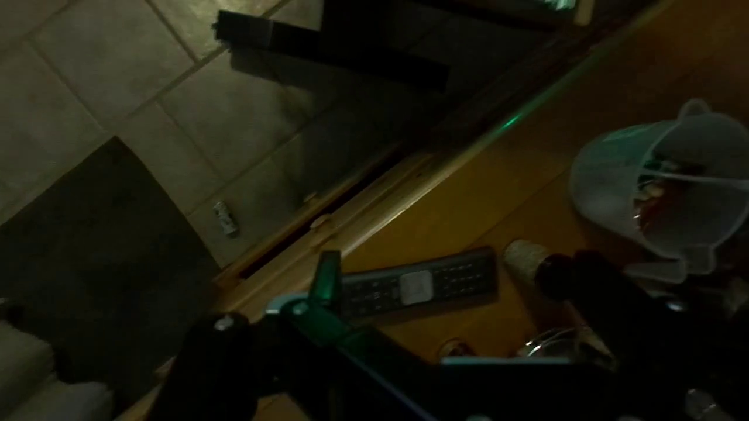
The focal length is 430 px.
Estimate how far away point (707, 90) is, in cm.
51.0
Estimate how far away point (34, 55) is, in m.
1.140
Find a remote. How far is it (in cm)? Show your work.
Location: (456, 276)
Opposite edges: (415, 263), (421, 305)
Apparent size = √((421 − 415)² + (305 − 263)²) = 42 px
Real size ≈ 4.6 cm
Depth = focal length × real size / apparent size = 430 × 4.6 / 42 = 47.1 cm
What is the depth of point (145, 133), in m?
1.214
